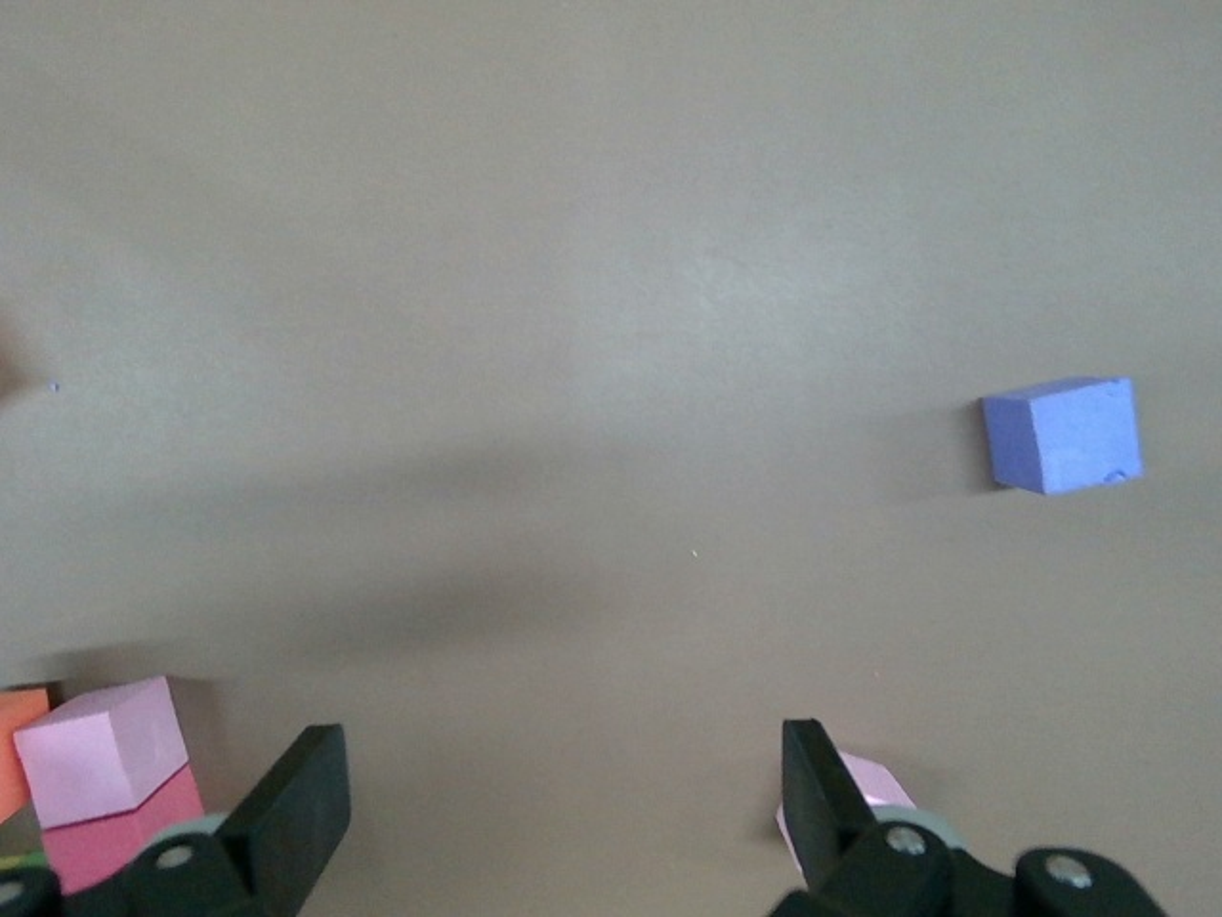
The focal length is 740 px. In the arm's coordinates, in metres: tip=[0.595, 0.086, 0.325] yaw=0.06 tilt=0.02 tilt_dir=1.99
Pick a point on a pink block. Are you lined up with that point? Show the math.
Pink block: pixel (104, 749)
Spot straight below the gripper: (597, 501)
Error right in the picture ≈ -0.299 m
Error up in the picture ≈ -0.139 m
Picture right, in the arm's axes = (cos(yaw), sin(yaw)) = (cos(0.06), sin(0.06)) = (0.998, 0.060)
Picture up, in the arm's axes = (-sin(yaw), cos(yaw)) = (-0.060, 0.998)
Move = error right × picture right + error up × picture up = -0.299 × (0.998, 0.060) + (-0.139) × (-0.060, 0.998) = (-0.290, -0.157) m
New position = tip + move = (0.595, 0.086) + (-0.290, -0.157) = (0.305, -0.071) m
Length of the move = √((-0.290)² + (-0.157)²) = 0.330 m
Lined up (within 0.02 m)? 0.330 ≥ 0.02, so no
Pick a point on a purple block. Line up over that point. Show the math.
Purple block: pixel (1062, 434)
Spot straight below the gripper: (597, 501)
Error right in the picture ≈ 0.276 m
Error up in the picture ≈ 0.046 m
Picture right, in the arm's axes = (cos(yaw), sin(yaw)) = (cos(0.06), sin(0.06)) = (0.998, 0.060)
Picture up, in the arm's axes = (-sin(yaw), cos(yaw)) = (-0.060, 0.998)
Move = error right × picture right + error up × picture up = 0.276 × (0.998, 0.060) + 0.046 × (-0.060, 0.998) = (0.273, 0.062) m
New position = tip + move = (0.595, 0.086) + (0.273, 0.062) = (0.868, 0.148) m
Length of the move = √(0.273² + 0.062²) = 0.280 m
Already lined up (within 0.02 m)? 0.280 ≥ 0.02, so no
